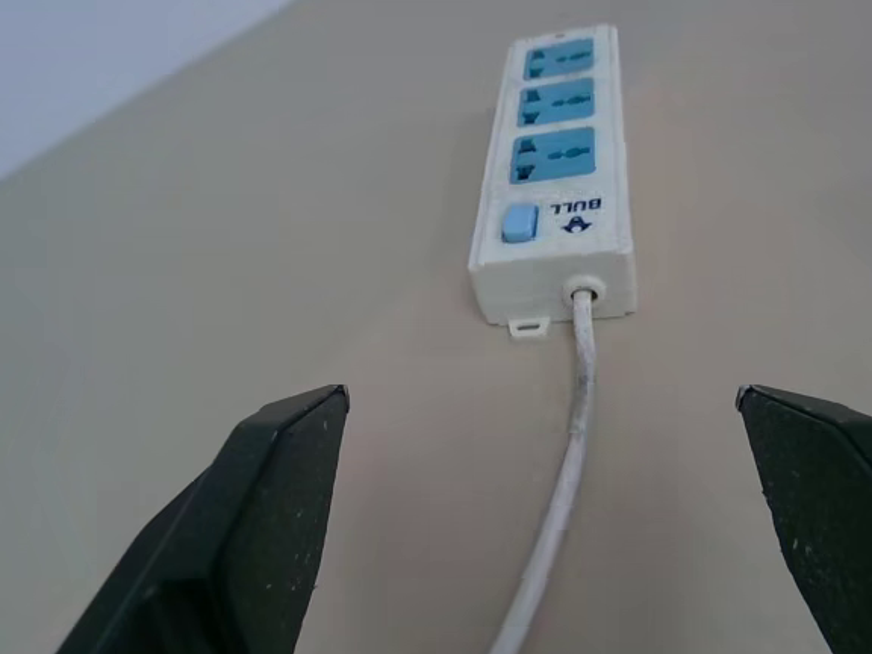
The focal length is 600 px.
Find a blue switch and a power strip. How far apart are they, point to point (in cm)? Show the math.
Blue switch: at (520, 224), depth ~ 20.1 cm
Power strip: at (553, 232), depth ~ 19.9 cm
Difference in the image plane ~ 1.1 cm
Depth difference = 20.1 - 19.9 = 0.2 cm
Total distance = sqrt(difference in the image plane**2 + depth difference**2) = sqrt(1.1**2 + 0.2**2) = 1.1 cm
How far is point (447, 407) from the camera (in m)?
0.202
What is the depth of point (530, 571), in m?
0.158
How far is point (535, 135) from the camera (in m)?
0.238
